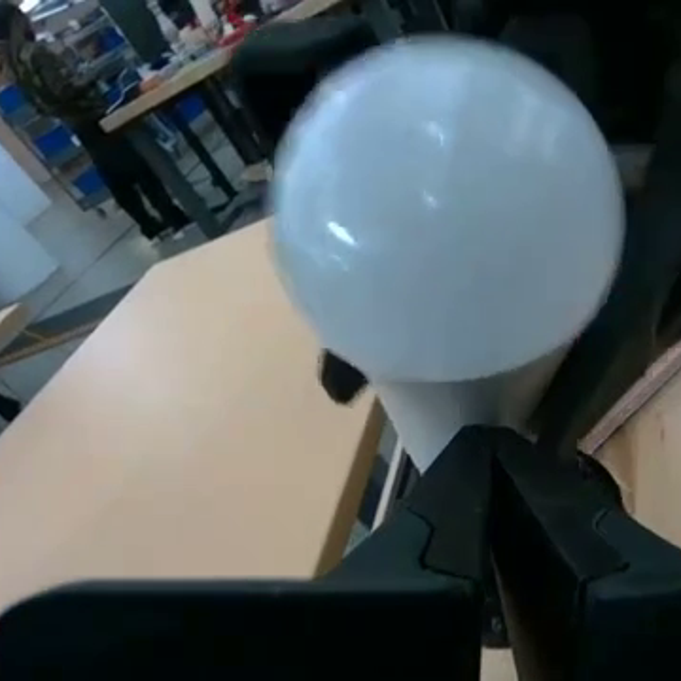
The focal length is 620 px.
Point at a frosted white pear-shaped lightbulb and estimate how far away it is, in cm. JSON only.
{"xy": [449, 239], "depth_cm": 9.3}
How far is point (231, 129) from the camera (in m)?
2.860
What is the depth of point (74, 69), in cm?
324.3
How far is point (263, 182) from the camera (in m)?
2.855
